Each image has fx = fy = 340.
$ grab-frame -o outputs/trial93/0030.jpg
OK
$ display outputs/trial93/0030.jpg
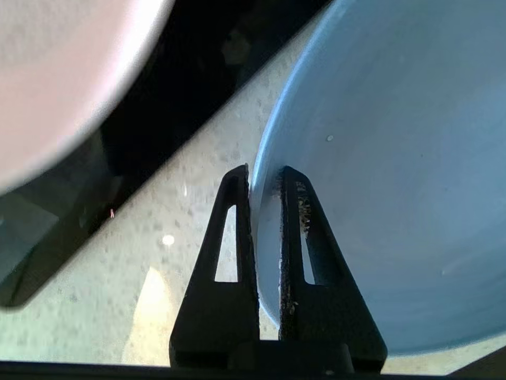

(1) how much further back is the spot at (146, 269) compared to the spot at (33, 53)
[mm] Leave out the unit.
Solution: 57
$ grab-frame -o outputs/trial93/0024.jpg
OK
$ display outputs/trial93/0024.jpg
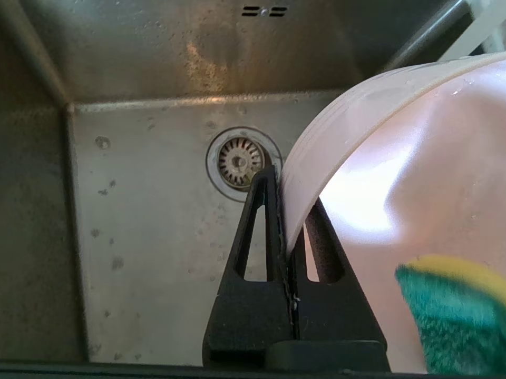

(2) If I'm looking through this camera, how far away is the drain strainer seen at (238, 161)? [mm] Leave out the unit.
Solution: 516
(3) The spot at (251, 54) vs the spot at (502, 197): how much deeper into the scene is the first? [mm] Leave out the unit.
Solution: 289
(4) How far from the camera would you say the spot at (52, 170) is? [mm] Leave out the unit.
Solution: 384
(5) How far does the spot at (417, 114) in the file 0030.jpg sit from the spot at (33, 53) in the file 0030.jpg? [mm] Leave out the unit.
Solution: 147
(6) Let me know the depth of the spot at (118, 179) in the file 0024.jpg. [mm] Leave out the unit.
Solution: 465
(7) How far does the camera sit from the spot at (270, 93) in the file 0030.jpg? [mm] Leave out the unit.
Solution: 126
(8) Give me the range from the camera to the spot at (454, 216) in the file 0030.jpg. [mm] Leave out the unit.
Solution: 187
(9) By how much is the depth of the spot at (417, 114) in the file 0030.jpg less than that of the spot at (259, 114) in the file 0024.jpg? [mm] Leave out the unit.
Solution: 389
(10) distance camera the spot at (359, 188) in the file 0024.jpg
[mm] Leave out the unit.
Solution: 175
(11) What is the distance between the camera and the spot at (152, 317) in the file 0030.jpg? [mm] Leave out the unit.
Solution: 180
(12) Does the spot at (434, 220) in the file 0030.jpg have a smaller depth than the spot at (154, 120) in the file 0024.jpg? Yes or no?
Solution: Yes.
